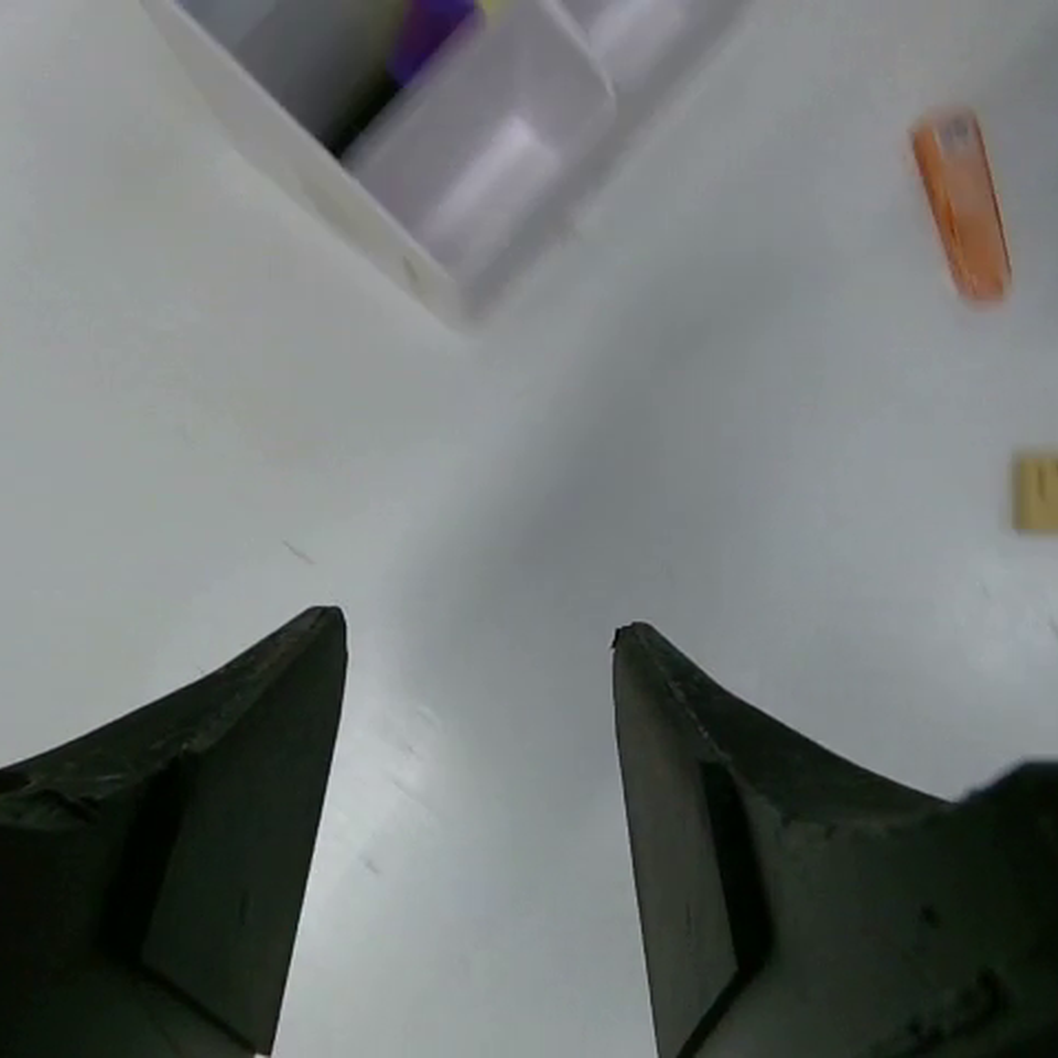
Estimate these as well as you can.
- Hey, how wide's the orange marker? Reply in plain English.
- 2.8 centimeters wide.
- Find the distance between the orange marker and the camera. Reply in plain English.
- Roughly 38.4 centimeters from the viewpoint.
